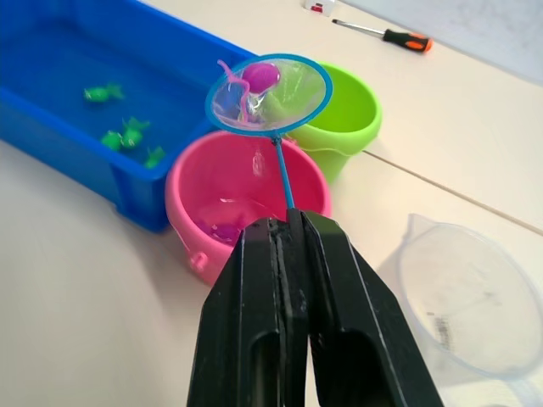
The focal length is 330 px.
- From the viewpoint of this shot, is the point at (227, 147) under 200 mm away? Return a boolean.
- False
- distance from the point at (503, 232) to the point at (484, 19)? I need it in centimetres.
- 44.7 cm
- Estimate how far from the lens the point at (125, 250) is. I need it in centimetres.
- 26.7 cm
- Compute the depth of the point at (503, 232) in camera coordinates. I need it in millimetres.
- 375 mm
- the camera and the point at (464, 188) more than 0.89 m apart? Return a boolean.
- False
